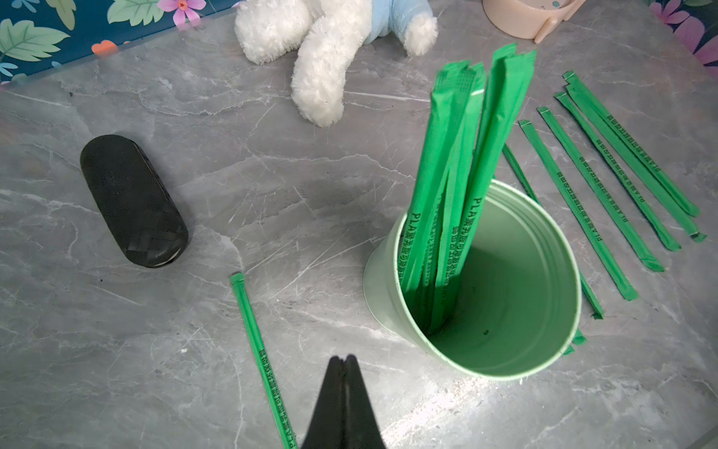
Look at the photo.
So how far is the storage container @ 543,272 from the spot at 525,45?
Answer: 390 millimetres.
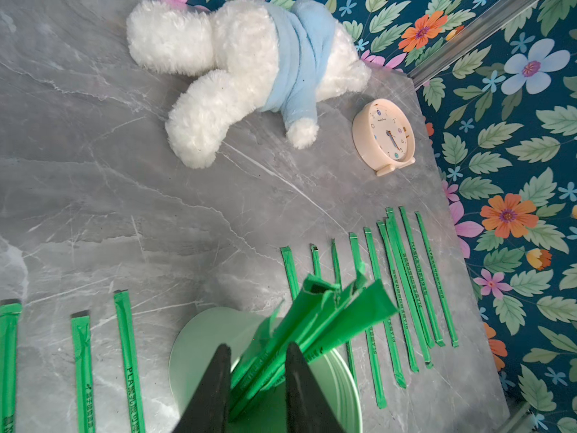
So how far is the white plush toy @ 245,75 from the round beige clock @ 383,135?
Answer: 297 millimetres.
